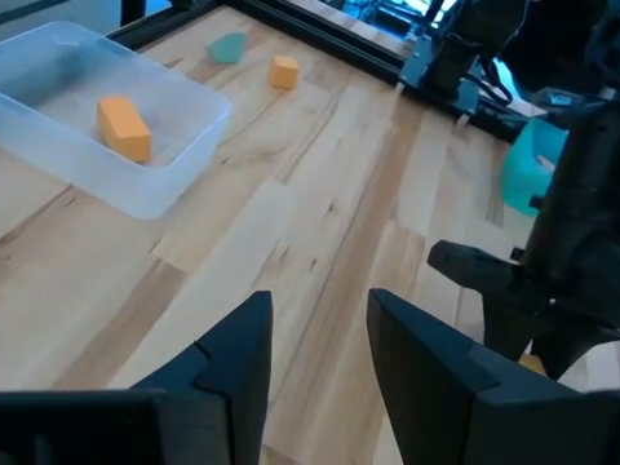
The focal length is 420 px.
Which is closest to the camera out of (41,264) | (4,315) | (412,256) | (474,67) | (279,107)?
(4,315)

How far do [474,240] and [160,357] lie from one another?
1.157ft

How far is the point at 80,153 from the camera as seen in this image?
302 mm

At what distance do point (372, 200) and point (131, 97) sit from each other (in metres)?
0.272

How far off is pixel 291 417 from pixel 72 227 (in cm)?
21.9

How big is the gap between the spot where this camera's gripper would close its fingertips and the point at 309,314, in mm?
235

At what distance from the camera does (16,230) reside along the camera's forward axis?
0.297 meters

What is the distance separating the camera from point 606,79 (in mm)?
278

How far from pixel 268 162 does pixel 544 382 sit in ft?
1.317

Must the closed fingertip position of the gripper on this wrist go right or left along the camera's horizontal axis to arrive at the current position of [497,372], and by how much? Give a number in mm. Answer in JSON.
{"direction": "right", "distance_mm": 26}

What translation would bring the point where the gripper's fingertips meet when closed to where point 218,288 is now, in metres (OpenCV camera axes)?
(-0.074, 0.024, 0.216)

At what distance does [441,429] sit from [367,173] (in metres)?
0.435

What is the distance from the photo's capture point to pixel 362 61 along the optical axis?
0.659 metres

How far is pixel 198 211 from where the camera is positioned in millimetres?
370

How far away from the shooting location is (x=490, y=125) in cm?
65.6

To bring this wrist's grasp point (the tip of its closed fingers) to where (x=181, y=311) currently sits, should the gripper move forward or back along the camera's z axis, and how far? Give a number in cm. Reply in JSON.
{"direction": "forward", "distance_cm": 19.3}

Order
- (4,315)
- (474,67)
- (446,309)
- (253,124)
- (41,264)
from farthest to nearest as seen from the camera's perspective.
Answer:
(474,67), (253,124), (446,309), (41,264), (4,315)

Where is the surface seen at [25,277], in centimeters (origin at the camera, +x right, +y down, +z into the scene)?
(-20.0, 3.1, 27.7)

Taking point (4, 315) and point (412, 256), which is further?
point (412, 256)

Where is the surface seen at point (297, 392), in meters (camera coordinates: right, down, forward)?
(-0.009, 0.113, 0.295)

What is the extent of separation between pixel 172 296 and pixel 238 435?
0.856ft

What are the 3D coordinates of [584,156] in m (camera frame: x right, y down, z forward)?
(0.174, -0.048, 0.278)

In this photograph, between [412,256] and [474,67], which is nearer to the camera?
[412,256]

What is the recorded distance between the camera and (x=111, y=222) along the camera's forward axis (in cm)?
33.0

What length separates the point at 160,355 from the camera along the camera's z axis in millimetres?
277

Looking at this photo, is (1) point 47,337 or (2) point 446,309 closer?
(1) point 47,337

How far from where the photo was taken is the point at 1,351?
24.3 cm
